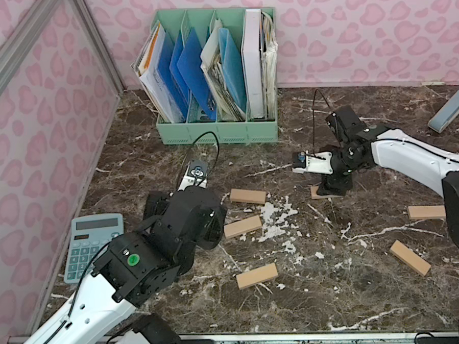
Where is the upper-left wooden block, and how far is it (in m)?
(251, 196), 0.986 m
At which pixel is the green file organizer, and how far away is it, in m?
(204, 75), 0.973 m
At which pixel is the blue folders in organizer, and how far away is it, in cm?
(184, 74), 100.8 cm
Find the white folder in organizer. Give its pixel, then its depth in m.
(252, 59), 0.961 m
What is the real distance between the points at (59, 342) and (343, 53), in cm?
98.1
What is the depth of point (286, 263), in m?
0.875
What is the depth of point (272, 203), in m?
0.972
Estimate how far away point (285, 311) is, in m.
0.812
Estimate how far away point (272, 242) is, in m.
0.911
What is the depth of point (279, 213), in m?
0.958
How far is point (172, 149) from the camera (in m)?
1.085
